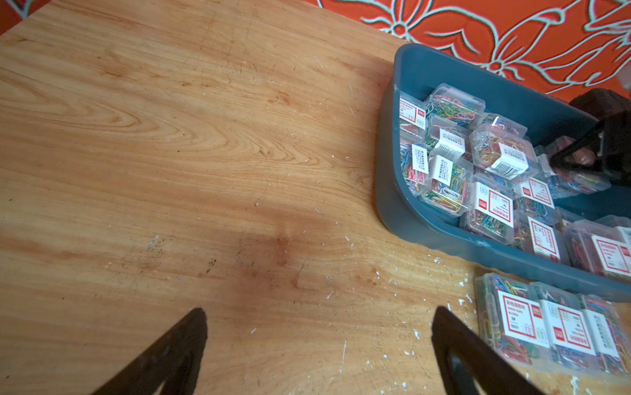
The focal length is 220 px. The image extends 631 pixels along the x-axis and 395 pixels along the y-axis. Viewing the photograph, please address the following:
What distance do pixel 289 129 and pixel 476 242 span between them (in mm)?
210

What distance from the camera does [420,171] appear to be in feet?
0.805

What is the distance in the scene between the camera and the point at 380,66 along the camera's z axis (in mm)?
364

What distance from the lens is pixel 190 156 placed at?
0.222 m

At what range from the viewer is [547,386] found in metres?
0.207

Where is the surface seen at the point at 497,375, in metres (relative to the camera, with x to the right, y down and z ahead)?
(0.050, 0.046, 0.062)

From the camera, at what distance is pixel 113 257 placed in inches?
6.86

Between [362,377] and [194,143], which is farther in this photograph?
[194,143]

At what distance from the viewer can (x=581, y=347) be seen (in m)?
0.203

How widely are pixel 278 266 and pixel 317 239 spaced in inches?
1.72

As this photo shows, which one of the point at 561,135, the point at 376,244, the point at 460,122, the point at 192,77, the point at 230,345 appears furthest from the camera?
the point at 561,135

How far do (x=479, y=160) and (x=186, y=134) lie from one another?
0.326m

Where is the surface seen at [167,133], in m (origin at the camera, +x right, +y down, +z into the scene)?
(-0.148, -0.061, 0.227)

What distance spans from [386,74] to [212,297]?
0.372m

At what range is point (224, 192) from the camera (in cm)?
21.5

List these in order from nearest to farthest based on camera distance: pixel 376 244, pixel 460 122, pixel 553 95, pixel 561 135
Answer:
pixel 376 244
pixel 460 122
pixel 561 135
pixel 553 95

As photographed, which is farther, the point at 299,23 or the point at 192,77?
the point at 299,23

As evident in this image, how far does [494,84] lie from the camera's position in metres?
0.298

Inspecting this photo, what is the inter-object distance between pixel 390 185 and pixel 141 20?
1.180ft

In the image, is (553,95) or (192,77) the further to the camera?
(553,95)

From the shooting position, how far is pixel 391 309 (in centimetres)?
20.5

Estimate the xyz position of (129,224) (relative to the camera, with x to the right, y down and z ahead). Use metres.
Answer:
(-0.151, 0.020, 0.186)

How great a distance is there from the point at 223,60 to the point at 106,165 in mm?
176
